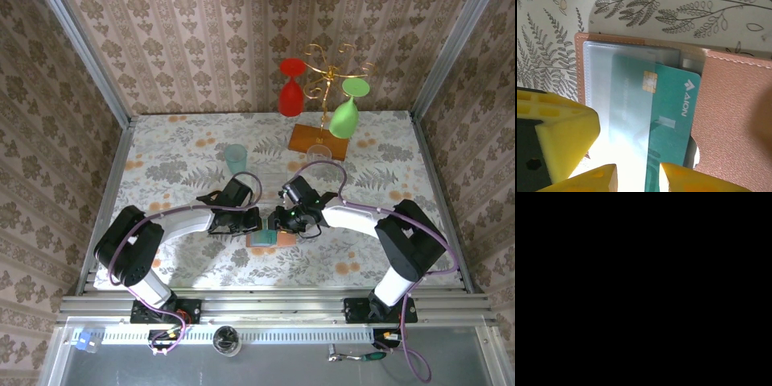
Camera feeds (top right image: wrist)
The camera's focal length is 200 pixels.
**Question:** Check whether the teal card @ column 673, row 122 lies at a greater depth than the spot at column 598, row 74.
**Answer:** nope

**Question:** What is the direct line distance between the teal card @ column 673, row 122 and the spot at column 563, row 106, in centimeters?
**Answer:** 6.0

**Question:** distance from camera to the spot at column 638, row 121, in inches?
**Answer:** 4.7

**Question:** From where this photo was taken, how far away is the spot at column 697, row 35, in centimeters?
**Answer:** 10.2

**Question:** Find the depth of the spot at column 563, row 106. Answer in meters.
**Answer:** 0.107

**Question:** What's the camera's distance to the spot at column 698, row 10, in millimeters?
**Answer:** 99

